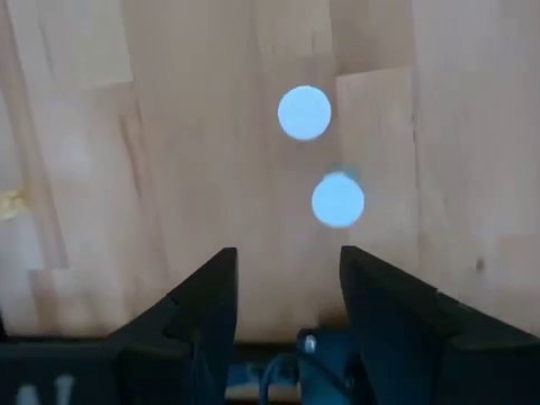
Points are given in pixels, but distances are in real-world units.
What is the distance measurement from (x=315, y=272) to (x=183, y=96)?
15.6 centimetres

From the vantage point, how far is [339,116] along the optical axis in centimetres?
23.5

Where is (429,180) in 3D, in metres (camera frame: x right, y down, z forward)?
(0.100, -0.014, 0.232)

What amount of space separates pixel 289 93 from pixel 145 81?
5.13 inches

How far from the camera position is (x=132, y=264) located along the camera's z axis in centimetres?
29.4

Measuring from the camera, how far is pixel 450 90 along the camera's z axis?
0.718 feet

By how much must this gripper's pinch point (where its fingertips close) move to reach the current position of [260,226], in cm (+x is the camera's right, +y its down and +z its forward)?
(-1.4, -0.1, 15.4)

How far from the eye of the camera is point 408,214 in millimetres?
240

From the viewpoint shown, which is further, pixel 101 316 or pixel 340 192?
pixel 101 316

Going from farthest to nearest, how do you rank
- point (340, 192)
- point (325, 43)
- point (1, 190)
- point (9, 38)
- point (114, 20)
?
1. point (1, 190)
2. point (9, 38)
3. point (114, 20)
4. point (325, 43)
5. point (340, 192)

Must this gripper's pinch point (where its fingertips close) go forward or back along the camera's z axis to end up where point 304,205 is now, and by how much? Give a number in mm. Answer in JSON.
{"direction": "forward", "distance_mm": 144}

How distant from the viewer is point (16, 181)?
30.1 centimetres

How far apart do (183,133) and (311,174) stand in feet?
0.313

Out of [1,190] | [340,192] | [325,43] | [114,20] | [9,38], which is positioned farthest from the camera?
[1,190]

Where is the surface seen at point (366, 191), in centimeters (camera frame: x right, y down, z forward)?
(6.3, -0.7, 24.2)

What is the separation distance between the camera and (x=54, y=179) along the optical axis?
11.53 inches

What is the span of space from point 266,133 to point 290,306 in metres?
0.128

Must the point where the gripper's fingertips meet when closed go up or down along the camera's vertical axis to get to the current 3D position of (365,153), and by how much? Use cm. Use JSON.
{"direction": "up", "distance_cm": 5.0}

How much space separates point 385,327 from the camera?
8.1cm

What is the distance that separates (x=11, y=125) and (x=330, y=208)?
0.892ft

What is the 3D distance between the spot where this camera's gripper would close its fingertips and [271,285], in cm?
16.8

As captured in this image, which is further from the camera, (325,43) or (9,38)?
(9,38)

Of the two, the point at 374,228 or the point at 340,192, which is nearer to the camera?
the point at 340,192

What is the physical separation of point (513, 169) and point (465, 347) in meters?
0.207

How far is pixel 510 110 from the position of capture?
0.704 feet

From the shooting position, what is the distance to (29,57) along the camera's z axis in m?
0.273

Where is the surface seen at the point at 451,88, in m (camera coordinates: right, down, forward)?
(0.108, -0.068, 0.218)
